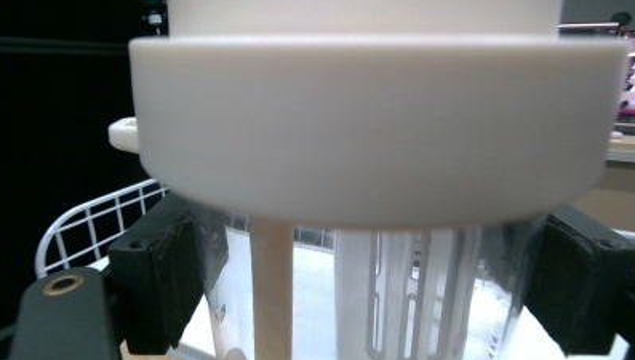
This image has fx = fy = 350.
Q1. Checking: how far is point (11, 124) from my camera right now? (Unit: m) Just the number.
A1. 0.956

Q2. Compute the depth of point (634, 88) in camera coordinates. (Unit: m) Just the number.
A2. 1.484

Q3. What's the distance to point (85, 165) from the camera position? (Unit: m) Just the number.
A3. 1.164

